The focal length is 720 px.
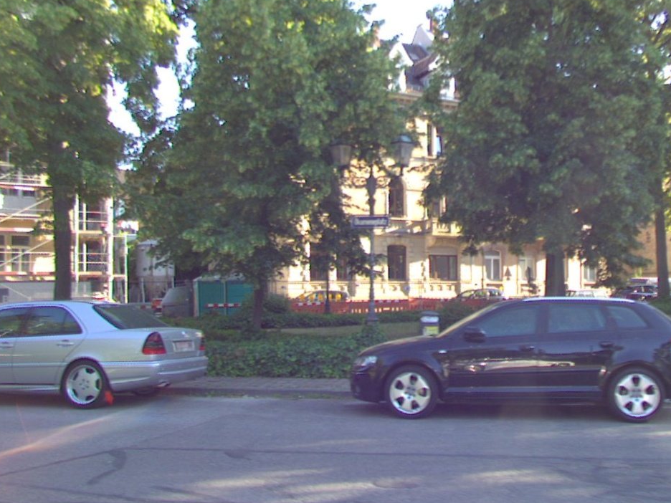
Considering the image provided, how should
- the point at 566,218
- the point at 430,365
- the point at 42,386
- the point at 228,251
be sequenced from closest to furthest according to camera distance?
1. the point at 430,365
2. the point at 42,386
3. the point at 228,251
4. the point at 566,218

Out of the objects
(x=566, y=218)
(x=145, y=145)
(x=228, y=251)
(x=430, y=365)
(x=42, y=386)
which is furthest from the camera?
(x=145, y=145)

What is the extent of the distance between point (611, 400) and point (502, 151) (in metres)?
8.64

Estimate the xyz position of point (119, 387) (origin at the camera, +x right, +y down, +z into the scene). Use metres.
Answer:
(-2.73, 1.69, 9.38)

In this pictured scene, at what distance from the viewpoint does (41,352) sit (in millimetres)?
9762

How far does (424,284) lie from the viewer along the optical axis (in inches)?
1795

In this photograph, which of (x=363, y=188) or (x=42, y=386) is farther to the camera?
(x=363, y=188)

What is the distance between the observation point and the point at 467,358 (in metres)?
8.13

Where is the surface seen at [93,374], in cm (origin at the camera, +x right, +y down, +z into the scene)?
(-309, 155, 952)

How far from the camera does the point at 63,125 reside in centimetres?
1764

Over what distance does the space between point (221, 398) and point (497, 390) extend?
448 cm

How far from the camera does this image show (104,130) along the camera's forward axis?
60.2 feet

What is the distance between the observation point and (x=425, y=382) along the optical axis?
815cm

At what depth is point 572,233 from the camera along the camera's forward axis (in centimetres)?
1706

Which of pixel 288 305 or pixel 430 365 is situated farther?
pixel 288 305

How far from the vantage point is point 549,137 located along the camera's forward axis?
1626 centimetres

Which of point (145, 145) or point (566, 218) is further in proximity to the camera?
point (145, 145)

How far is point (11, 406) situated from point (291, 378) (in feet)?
13.4

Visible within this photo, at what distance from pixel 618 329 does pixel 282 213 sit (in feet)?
19.7

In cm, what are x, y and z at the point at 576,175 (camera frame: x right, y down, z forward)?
(535, -164, 1551)

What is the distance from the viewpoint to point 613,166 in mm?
15039

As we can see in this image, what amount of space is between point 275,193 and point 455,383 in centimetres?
554

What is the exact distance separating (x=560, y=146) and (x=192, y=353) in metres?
9.32
